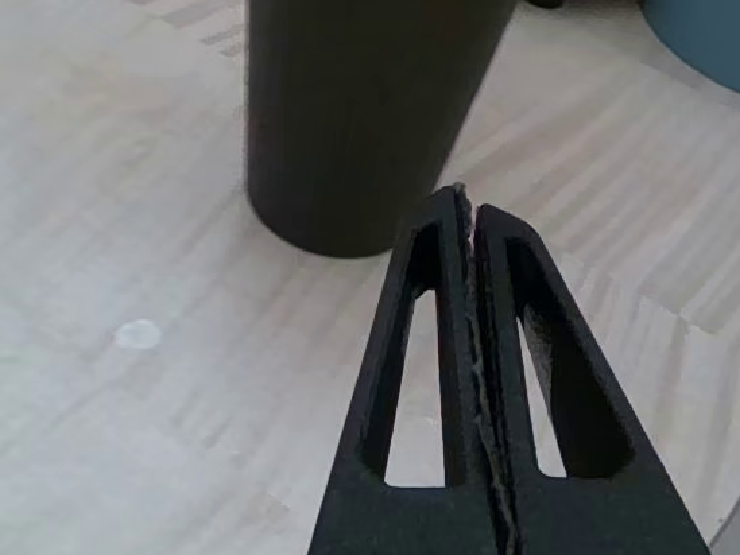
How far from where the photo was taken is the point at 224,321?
266mm

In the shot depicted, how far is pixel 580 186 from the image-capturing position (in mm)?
334

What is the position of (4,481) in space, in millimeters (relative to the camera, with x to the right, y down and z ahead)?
(-92, 51, 223)

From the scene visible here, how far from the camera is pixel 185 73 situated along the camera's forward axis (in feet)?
1.113

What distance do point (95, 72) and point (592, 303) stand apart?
0.201m

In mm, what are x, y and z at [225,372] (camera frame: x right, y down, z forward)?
(-41, 27, 255)

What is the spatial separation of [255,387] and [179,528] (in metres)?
0.047

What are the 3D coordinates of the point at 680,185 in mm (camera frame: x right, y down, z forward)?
(123, -37, 345)

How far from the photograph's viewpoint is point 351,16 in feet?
0.714

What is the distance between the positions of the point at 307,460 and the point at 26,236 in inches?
4.52

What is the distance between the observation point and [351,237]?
0.930ft

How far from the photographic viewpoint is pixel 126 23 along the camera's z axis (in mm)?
353

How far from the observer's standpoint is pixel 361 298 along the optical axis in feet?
0.924

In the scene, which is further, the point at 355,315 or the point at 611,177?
the point at 611,177

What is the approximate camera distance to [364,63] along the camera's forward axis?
0.748 ft

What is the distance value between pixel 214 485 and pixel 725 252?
20.6cm

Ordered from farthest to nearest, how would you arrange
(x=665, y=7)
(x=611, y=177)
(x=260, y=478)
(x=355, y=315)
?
(x=665, y=7) → (x=611, y=177) → (x=355, y=315) → (x=260, y=478)

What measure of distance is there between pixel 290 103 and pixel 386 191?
1.63 inches

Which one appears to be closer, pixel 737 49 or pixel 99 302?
pixel 99 302

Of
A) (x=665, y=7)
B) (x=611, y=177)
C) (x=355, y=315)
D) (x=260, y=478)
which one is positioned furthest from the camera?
(x=665, y=7)

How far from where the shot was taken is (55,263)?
27.0 centimetres

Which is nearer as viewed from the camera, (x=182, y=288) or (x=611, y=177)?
(x=182, y=288)

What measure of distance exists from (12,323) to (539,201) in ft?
0.606
